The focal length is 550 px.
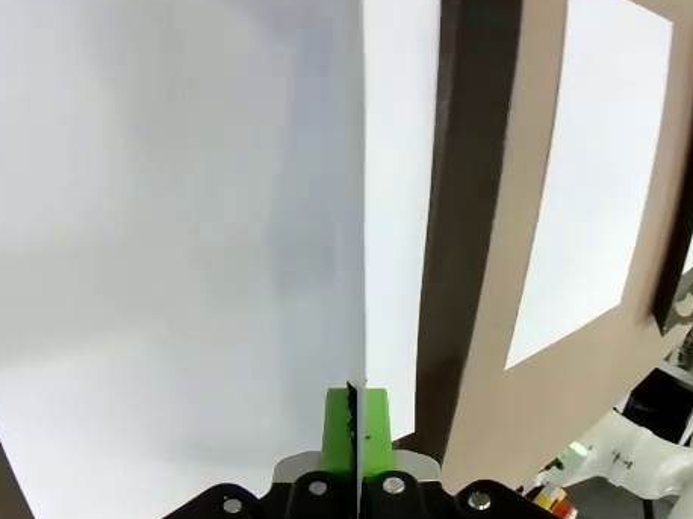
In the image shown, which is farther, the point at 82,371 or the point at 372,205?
the point at 372,205

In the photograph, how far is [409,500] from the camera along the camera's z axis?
9.5 centimetres

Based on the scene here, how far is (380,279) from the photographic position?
0.277m

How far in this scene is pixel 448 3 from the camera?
240mm

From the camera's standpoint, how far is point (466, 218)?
0.280 m

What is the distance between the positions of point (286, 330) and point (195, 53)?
0.131 metres

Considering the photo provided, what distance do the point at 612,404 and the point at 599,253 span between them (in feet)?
1.084

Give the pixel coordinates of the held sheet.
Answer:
(353,171)

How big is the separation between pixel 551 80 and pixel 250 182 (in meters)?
0.220

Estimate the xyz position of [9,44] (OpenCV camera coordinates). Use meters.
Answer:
(-0.104, -0.066, 0.137)

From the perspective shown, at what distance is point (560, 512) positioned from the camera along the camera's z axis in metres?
1.015

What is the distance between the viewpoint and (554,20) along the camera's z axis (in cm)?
30.5

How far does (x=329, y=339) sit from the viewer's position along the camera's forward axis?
0.271 m

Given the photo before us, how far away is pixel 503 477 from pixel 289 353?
0.363 meters

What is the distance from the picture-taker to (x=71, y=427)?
7.77 inches

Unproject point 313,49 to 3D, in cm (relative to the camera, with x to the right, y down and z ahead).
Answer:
(-1.3, -8.4, 20.7)

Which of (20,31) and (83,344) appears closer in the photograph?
(20,31)
